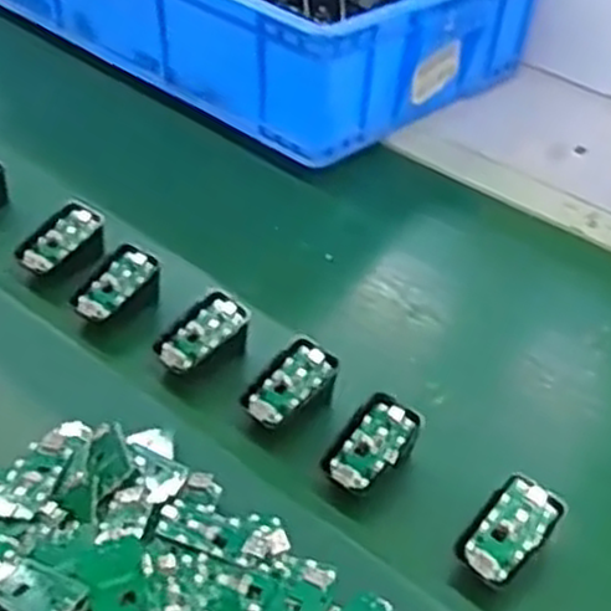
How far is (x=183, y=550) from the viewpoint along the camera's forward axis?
0.509 meters

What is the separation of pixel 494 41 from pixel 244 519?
673 millimetres

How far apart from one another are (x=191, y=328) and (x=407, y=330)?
0.170 meters

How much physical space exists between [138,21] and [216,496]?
0.597 m

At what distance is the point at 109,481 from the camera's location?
0.554 meters

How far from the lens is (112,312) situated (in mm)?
690

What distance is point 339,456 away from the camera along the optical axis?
0.575 m

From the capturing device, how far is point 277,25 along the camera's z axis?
0.811 metres

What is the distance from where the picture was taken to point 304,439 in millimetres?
619

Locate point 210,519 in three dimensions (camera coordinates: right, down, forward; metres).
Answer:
(-0.055, 0.128, 0.535)

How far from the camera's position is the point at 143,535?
1.680 ft

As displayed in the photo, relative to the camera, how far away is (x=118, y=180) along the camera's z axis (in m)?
0.909

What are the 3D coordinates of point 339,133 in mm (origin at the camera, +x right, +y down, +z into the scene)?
(35, -167, 859)

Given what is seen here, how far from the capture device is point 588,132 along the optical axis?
3.151 feet

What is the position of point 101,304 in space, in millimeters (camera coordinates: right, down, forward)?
(-152, 0, 688)
